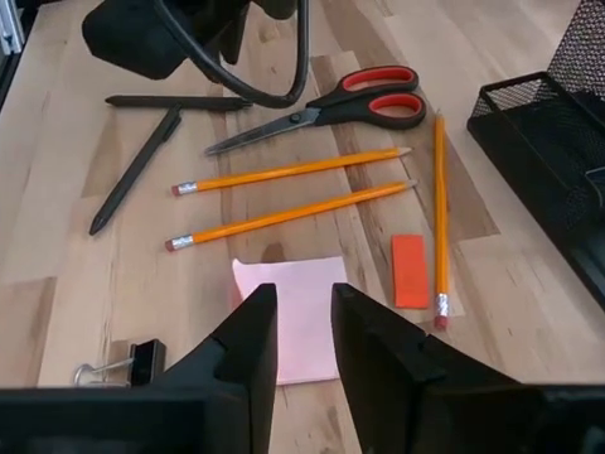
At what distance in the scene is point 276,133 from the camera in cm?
34.3

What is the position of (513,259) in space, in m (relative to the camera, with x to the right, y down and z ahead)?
(0.134, 0.021, 0.271)

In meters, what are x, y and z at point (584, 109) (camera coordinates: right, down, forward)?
(0.189, -0.080, 0.290)

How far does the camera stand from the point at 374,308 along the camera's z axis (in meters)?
0.090

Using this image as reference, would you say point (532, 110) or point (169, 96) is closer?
point (532, 110)

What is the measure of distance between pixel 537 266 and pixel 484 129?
0.110 metres

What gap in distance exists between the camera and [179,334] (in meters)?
0.251

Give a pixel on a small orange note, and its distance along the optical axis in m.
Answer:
(412, 273), 0.265 m

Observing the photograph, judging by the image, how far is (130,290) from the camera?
270 mm

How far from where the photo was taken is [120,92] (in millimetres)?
393

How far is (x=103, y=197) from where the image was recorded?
31.8 centimetres

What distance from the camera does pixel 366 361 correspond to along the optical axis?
0.262 feet

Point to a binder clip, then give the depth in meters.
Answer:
(132, 363), 0.234 meters

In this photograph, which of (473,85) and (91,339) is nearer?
(91,339)

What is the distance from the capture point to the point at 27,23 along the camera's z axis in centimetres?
48.4

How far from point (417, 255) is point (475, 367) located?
212 mm

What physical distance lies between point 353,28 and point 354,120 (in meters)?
0.143

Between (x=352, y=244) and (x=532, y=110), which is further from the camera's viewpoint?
(x=532, y=110)
